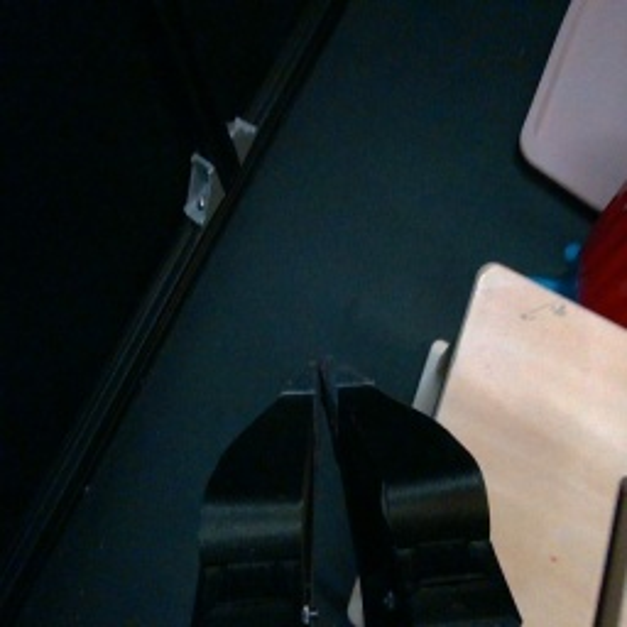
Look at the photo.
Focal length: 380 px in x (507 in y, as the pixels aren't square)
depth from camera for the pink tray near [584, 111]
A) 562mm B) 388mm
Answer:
B
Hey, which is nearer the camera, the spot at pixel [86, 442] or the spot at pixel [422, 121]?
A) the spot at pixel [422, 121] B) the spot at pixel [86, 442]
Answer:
B
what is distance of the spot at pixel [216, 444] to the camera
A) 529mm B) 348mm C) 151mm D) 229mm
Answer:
B
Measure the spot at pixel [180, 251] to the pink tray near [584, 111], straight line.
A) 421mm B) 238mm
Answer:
A
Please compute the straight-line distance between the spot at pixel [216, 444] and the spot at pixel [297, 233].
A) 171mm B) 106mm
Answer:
A
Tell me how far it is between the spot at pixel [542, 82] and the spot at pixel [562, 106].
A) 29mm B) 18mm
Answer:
A
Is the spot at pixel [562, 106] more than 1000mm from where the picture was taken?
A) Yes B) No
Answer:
B
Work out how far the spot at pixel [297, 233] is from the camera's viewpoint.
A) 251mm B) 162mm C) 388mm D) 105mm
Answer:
C
